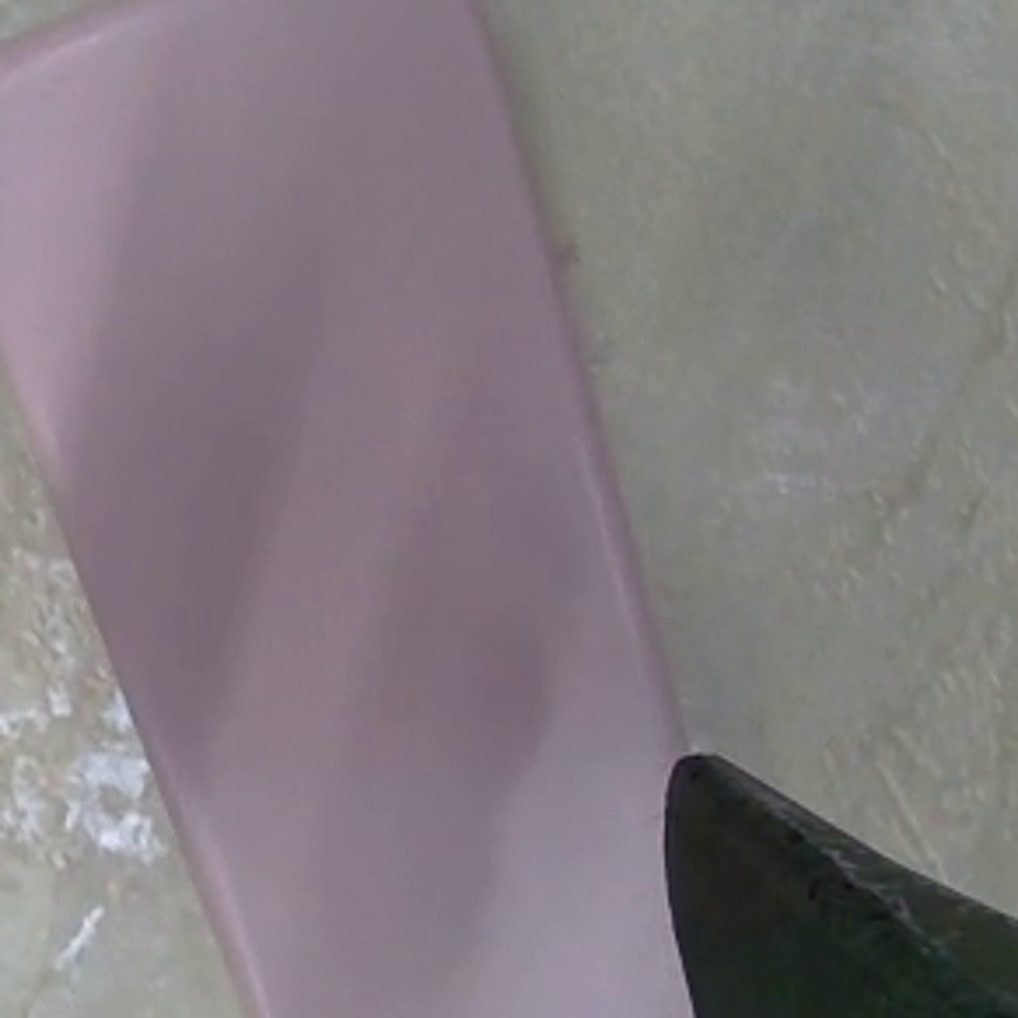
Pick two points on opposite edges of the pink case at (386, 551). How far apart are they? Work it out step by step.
True size ≈ 6.7 cm
Edges: (107, 635), (613, 484)
Size in pixels = √((613 − 107)² + (635 − 484)²) = 528 px
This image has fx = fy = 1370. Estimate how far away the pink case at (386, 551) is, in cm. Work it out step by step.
Depth = focal length × true size / size in pixels = 1370 × 6.7 / 528 = 17.4 cm
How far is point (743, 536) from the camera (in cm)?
20.5
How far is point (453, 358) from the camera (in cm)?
16.9
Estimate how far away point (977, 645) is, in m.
0.211
